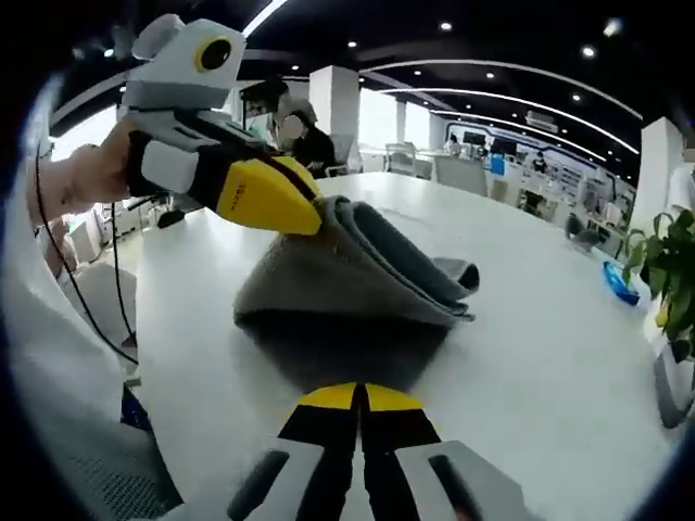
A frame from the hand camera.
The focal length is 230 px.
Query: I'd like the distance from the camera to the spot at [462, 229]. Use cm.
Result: 48.8 cm.
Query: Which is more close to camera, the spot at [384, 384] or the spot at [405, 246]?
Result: The spot at [405, 246].
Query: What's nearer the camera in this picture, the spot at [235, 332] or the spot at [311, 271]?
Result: The spot at [311, 271].
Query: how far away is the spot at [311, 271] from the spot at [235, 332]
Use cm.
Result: 14.2 cm.
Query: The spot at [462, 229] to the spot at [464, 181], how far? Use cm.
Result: 126.2 cm.
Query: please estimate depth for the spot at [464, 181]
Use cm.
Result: 146.1 cm.
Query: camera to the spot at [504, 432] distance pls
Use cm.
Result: 12.4 cm.
